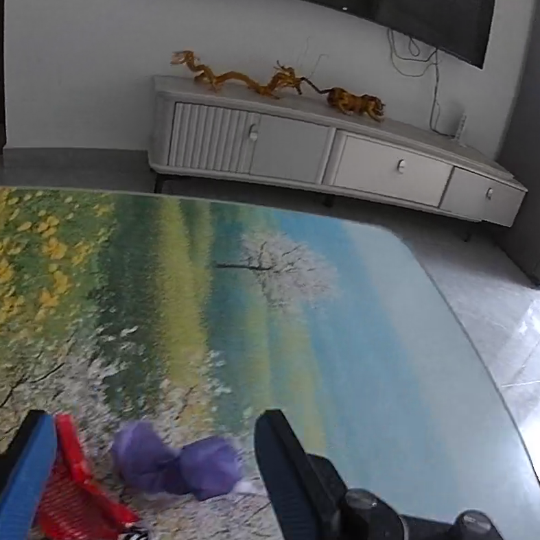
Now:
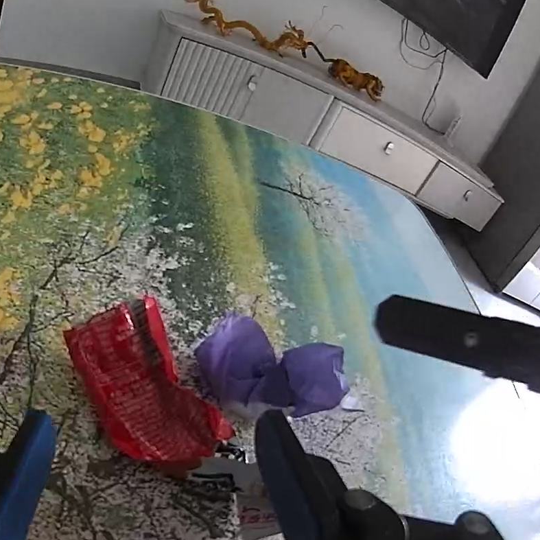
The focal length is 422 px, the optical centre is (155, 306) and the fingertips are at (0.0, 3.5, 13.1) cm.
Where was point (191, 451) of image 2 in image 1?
[102, 533]
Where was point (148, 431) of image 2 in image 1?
[69, 517]
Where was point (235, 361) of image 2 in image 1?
[136, 460]
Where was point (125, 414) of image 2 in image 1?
[52, 505]
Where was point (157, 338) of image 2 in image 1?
[70, 450]
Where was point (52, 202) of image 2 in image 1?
[13, 329]
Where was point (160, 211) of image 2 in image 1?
[107, 320]
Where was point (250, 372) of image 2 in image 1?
[152, 467]
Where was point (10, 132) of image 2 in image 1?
out of view
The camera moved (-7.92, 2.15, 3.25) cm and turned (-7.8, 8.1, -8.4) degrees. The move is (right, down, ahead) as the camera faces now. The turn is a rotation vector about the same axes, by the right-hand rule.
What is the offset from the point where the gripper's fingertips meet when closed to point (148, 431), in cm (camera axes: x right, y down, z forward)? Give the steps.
Same point in image 1: (69, 517)
Lens distortion: too large to triangulate
Depth ~ 15.4 cm
Right of the camera = (x - centre x) * depth / focal length = (148 - 155) * 15.4 / 422 = -0.3 cm
Down from the camera = (y - centre y) * depth / focal length = (431 - 306) * 15.4 / 422 = 4.6 cm
Offset = (right, down, depth) - fingertips = (-0.3, 4.6, 15.4) - (0.0, 3.5, 13.1) = (-0.3, 1.1, 2.3) cm
Between the fingers? no
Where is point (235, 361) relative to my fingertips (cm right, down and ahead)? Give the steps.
Same point in image 1: (136, 460)
Lens distortion: small
Without the rotation = (136, 460) rotated by (7.8, -8.1, 8.4) degrees = (60, 391)
Shift in x = 60 - 235 = -175 px
Pixels from centre = 60 - 155 = -95 px
Depth = (focal length * move right - pixels from centre * move ahead) / shift = (422 * (-7.92) - (-95) * 3.25) / (-175) = (-3342.24 - (-308.75)) / (-175) = -3033.49 / (-175) = 17.3 cm
Right of the camera = (x - centre x) * depth / focal length = (235 - 155) * 17.3 / 422 = 3.3 cm
Down from the camera = (y - centre y) * depth / focal length = (361 - 306) * 17.3 / 422 = 2.3 cm
Offset = (right, down, depth) - fingertips = (3.3, 2.3, 17.3) - (0.0, 3.5, 13.1) = (3.3, -1.2, 4.2) cm
Between the fingers? no
